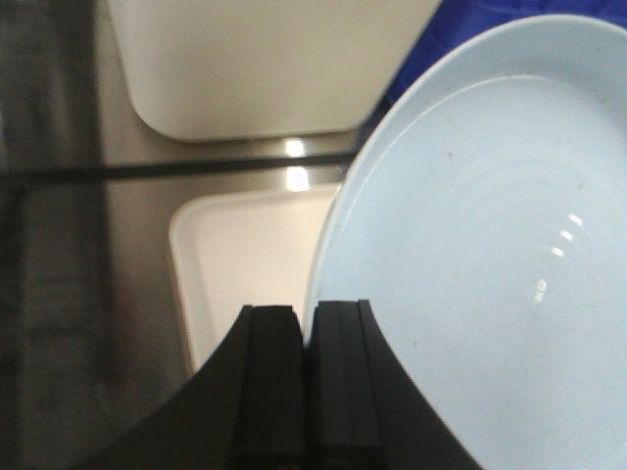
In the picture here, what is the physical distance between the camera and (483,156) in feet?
0.509

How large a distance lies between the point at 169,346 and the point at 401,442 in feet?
0.867

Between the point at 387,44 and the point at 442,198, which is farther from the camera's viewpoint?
the point at 387,44

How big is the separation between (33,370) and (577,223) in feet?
0.955

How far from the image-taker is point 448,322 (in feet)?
0.502

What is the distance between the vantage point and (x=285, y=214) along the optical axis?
38.6cm

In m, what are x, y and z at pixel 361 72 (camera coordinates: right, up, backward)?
(0.047, 0.115, -0.392)

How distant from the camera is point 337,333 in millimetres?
100

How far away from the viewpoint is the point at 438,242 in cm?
15.1

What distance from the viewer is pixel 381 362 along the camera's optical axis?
0.091m

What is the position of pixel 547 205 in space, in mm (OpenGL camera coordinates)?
(83, 3, -165)

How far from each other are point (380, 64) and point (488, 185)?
0.859 ft

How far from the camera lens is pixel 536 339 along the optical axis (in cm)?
16.5

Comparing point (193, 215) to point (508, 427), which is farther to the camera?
point (193, 215)

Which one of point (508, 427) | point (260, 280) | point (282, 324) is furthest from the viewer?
point (260, 280)

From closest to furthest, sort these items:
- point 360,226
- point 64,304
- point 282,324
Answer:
1. point 282,324
2. point 360,226
3. point 64,304

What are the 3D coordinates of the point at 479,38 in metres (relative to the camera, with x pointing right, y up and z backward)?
(0.048, 0.048, -0.132)

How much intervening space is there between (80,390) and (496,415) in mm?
233

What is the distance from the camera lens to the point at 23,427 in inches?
10.49

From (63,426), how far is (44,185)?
172 mm

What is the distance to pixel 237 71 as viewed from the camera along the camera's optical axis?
344 millimetres

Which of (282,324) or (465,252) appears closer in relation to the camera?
(282,324)

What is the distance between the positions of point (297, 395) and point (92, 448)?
0.239 m
